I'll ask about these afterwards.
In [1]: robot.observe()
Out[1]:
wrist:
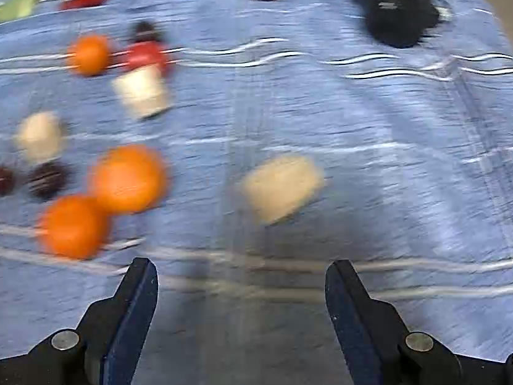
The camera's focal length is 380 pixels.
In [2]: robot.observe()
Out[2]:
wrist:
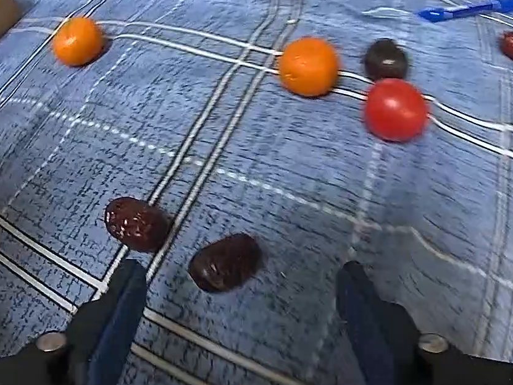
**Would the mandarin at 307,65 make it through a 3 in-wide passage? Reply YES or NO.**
YES

